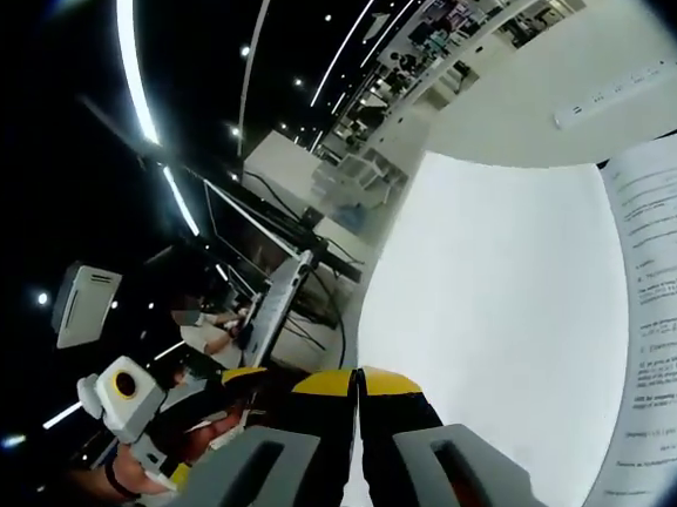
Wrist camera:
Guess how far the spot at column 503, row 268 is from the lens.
approx. 195mm
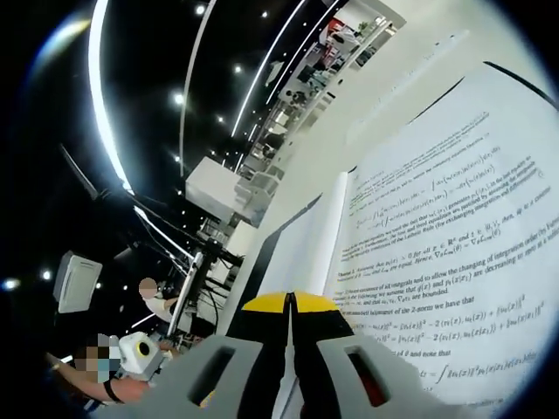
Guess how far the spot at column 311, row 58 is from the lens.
approx. 3418mm
